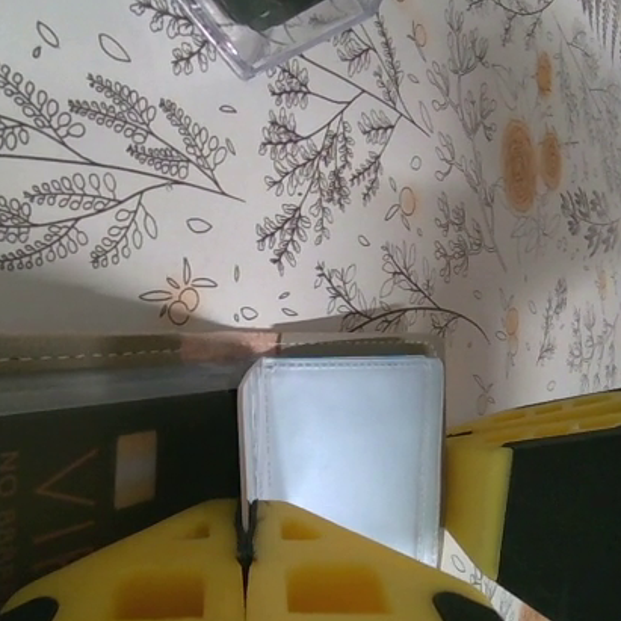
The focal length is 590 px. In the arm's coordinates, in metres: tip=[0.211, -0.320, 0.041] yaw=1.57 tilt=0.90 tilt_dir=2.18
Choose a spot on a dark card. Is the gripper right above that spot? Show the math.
Dark card: at (55, 473)
Spot straight below the gripper: (190, 513)
Gap right in the picture: about -0.026 m
Gap up in the picture: about 0.012 m
Picture right, in the arm's axes = (cos(yaw), sin(yaw)) = (cos(1.57), sin(1.57)) = (0.001, 1.000)
Picture up, in the arm's axes = (-sin(yaw), cos(yaw)) = (-1.000, 0.001)
Move = gap right * picture right + gap up * picture up = -0.026 * (0.001, 1.000) + 0.012 * (-1.000, 0.001) = (-0.012, -0.026) m
Goal = tip + move = (0.211, -0.320) + (-0.012, -0.026) = (0.199, -0.346) m
Distance to move = sqrt((-0.012)^2 + (-0.026)^2) = 0.029 m
Lined up (within 0.02 m)? 0.029 >= 0.02, so no
